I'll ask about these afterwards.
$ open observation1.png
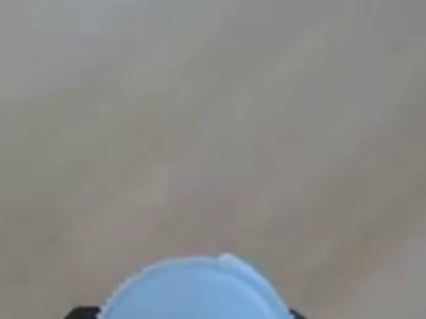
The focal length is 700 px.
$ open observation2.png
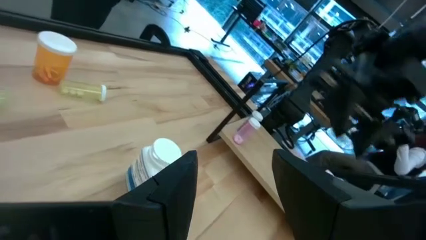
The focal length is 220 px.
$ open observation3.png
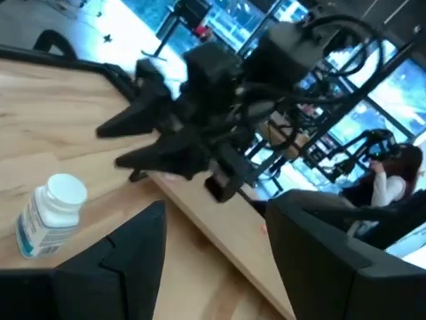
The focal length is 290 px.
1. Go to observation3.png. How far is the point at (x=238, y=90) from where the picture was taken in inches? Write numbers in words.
eleven inches
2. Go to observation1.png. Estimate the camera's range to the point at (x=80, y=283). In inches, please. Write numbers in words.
six inches
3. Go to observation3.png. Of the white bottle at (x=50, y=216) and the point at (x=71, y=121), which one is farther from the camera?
the point at (x=71, y=121)
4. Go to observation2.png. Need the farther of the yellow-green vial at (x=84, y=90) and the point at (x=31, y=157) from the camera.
the yellow-green vial at (x=84, y=90)
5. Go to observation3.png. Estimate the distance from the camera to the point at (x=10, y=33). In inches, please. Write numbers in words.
eighty-six inches
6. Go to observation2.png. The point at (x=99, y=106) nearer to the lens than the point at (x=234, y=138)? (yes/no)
yes
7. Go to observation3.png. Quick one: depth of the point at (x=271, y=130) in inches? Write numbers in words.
seventy-four inches
